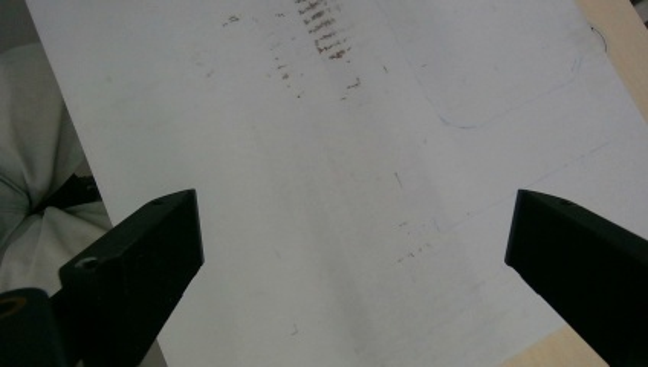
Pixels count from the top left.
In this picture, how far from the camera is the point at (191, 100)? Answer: 29.3 centimeters
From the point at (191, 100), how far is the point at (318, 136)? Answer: 11.7 centimeters
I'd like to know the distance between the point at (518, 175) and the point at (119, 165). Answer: 35.6 centimeters
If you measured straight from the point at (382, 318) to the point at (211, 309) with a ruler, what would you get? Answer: 14.1 centimeters
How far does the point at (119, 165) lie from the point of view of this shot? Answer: 27.8 centimeters
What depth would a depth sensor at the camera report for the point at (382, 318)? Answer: 27.7 centimeters
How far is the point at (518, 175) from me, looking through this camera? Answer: 31.0 centimeters
